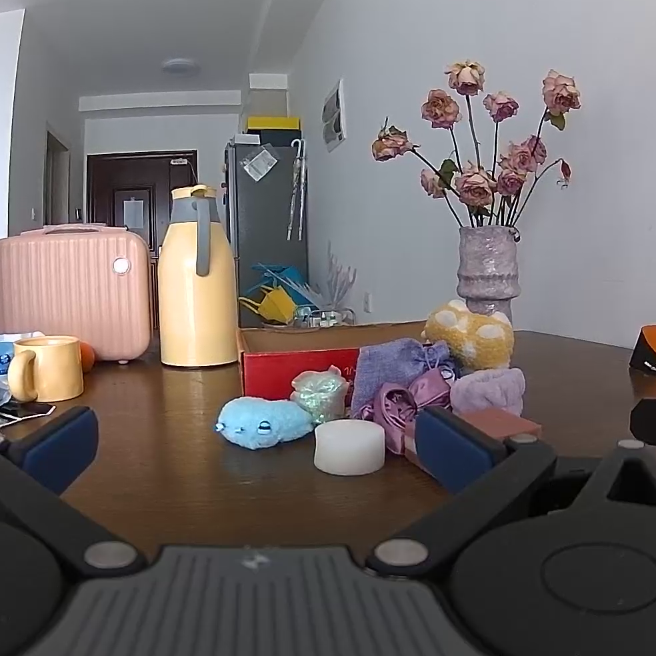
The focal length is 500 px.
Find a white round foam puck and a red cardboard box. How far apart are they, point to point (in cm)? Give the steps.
White round foam puck: pixel (348, 444), depth ≈ 38.1 cm
Red cardboard box: pixel (274, 357), depth ≈ 56.6 cm
Offset across the image ≈ 7.0 cm
Depth offset = 56.6 - 38.1 = 18.5 cm
Distance = √(offset across the image² + depth offset²) = √(7.0² + 18.5²) = 19.8 cm
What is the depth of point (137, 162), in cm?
513.7
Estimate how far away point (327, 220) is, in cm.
306.9
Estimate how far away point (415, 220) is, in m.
1.816
